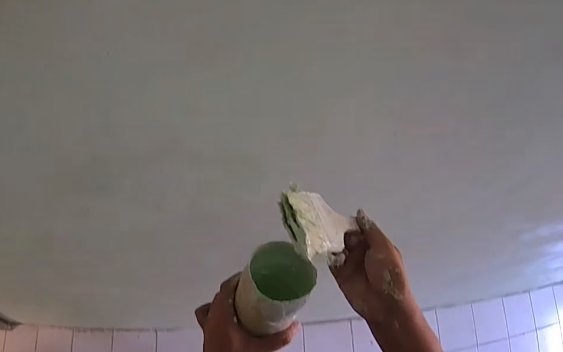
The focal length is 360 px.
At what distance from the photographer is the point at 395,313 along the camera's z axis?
367 mm

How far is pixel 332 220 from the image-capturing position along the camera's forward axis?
0.387 m

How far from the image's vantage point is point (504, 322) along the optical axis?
1444mm

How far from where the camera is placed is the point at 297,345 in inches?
54.77

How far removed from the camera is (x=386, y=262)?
14.90 inches

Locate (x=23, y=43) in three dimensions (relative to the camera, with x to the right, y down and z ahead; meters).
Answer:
(-0.373, -0.222, 0.423)

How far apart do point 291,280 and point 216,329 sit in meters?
0.125

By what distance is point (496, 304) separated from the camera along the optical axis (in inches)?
58.36

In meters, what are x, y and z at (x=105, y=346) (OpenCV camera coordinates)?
(-0.775, 0.764, 1.359)

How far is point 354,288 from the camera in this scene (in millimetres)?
403

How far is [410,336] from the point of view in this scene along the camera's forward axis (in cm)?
36.6

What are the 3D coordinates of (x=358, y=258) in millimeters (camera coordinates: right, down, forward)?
(96, 97, 428)

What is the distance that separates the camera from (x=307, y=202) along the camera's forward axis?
1.186 feet
